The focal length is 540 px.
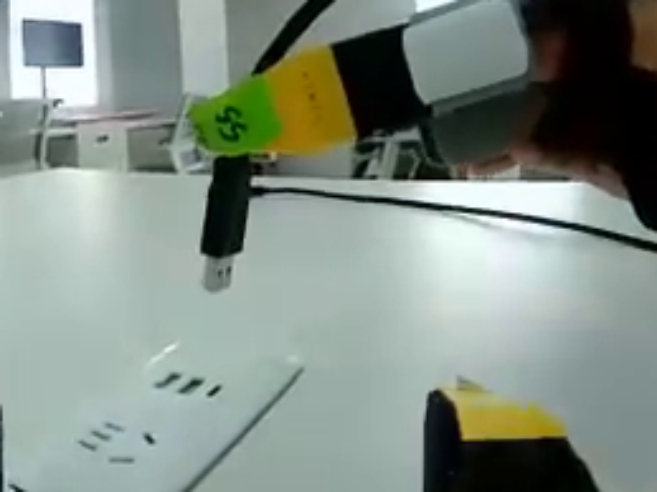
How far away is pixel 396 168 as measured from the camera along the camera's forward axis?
2.270 metres

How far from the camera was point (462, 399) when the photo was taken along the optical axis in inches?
4.16

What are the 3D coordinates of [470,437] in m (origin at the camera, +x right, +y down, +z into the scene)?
(0.028, 0.037, 0.097)

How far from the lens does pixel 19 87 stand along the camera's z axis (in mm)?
5180

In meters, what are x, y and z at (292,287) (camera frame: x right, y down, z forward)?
(-0.020, 0.024, 0.314)

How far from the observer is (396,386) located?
0.206 m

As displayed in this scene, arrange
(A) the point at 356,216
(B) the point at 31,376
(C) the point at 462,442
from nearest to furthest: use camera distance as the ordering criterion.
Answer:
(C) the point at 462,442
(B) the point at 31,376
(A) the point at 356,216

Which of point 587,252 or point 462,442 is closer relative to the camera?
point 462,442

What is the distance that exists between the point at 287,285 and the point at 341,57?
0.196 metres

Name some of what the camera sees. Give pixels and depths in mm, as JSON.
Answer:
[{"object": "wall screen", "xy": [52, 41], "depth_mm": 3312}]

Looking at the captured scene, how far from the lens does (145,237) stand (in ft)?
1.372

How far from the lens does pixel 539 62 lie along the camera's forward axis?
0.129 meters

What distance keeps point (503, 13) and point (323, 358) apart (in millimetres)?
158

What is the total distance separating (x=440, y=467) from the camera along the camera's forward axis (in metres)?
0.100

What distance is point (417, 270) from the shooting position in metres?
0.337

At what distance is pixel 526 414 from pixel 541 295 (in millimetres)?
197

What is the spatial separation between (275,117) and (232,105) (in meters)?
0.015

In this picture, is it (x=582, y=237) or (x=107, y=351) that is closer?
(x=107, y=351)
